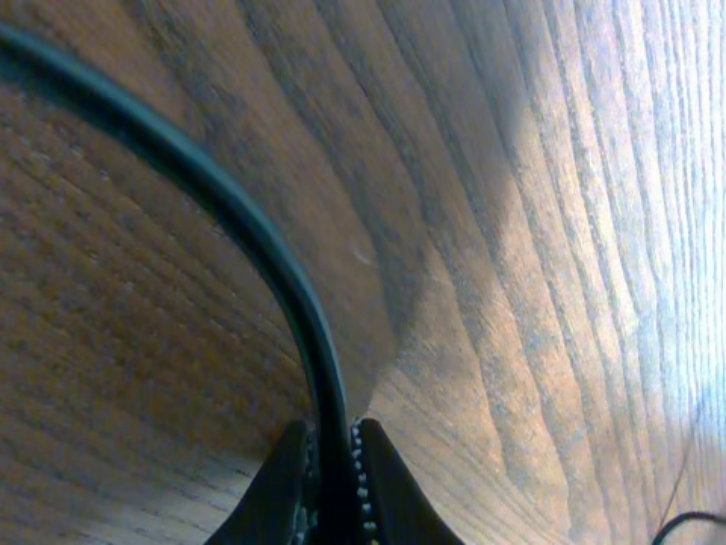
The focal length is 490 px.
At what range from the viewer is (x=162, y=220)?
6.7 centimetres

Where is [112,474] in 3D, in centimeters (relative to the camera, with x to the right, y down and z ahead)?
(-4.0, 3.2, 7.6)

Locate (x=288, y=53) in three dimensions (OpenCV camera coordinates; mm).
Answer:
(-11, -31, 70)

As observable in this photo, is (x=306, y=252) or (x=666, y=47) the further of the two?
(x=666, y=47)

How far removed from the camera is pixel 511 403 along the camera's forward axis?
0.14 metres

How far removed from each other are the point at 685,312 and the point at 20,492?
221 mm

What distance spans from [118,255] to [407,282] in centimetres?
5.5

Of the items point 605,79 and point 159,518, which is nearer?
point 159,518

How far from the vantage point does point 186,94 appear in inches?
2.50

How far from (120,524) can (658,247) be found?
168mm

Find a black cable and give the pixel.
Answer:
(226, 199)

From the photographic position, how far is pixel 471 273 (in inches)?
4.39

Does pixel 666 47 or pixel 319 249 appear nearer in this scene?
pixel 319 249

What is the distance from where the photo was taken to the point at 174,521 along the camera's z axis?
8.7cm

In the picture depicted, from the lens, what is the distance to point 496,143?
102mm

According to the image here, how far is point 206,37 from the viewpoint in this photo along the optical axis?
0.205ft

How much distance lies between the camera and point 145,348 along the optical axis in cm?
7.2

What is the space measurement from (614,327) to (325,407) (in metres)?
0.12
